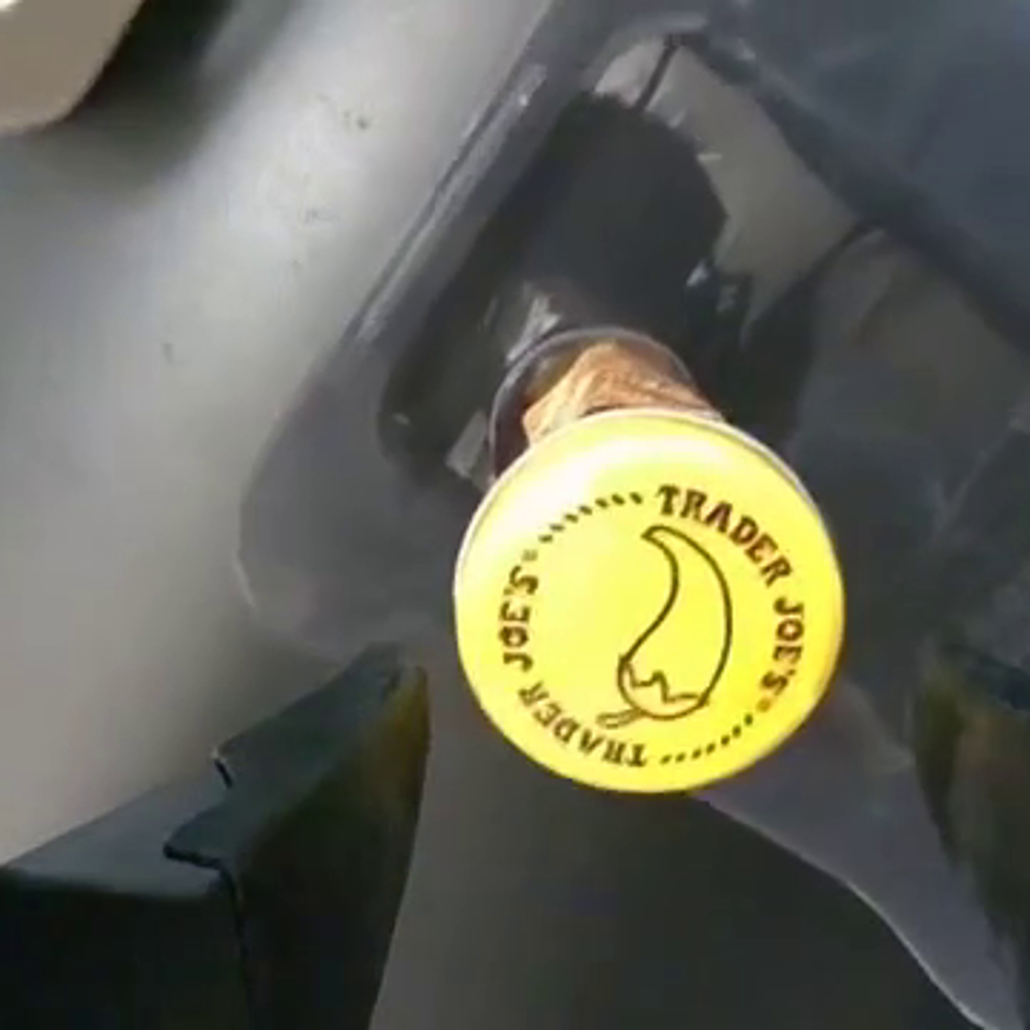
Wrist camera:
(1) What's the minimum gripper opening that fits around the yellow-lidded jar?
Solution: 4.8 centimetres
